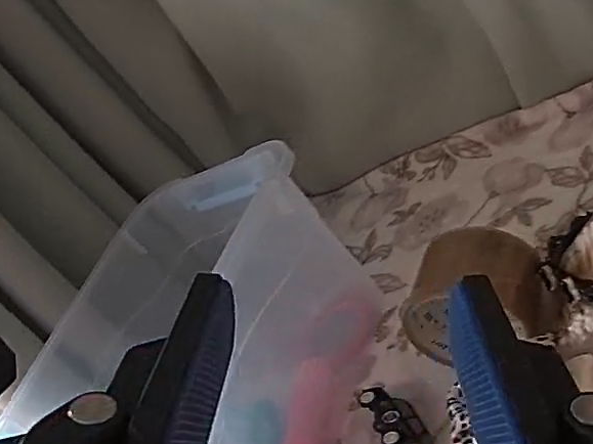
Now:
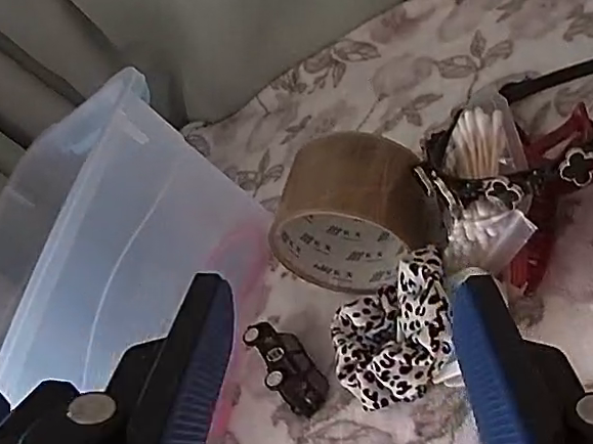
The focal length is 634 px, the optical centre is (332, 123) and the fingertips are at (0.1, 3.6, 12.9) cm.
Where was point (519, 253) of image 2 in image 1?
out of view
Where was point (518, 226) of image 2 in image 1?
out of view
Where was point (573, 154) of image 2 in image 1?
out of view
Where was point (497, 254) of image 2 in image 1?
out of view
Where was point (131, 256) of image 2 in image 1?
[262, 320]
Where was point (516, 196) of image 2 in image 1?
out of view
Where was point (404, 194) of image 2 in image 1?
[526, 287]
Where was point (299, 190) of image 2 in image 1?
[434, 276]
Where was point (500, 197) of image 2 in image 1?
out of view
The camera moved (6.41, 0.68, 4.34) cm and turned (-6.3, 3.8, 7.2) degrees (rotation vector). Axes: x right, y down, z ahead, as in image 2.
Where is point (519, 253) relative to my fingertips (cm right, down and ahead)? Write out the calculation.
Same point in image 1: out of view, so can't triangulate
Depth ≈ 27.5 cm
Right of the camera ≈ 8.5 cm
Down from the camera ≈ 5.9 cm
From the fingertips = (right, down, depth) - fingertips = (8.5, 5.9, 27.5) - (0.1, 3.6, 12.9) = (8.4, 2.3, 14.6) cm
Would closing now pinch that exact spot? no
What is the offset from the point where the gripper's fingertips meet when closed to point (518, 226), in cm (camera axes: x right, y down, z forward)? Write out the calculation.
Same point in image 1: out of view, so can't triangulate
Depth ≈ 25.9 cm
Right of the camera ≈ 7.9 cm
Down from the camera ≈ 4.4 cm
From the fingertips = (right, down, depth) - fingertips = (7.9, 4.4, 25.9) - (0.1, 3.6, 12.9) = (7.8, 0.8, 13.0) cm
Would closing now pinch that exact spot? no
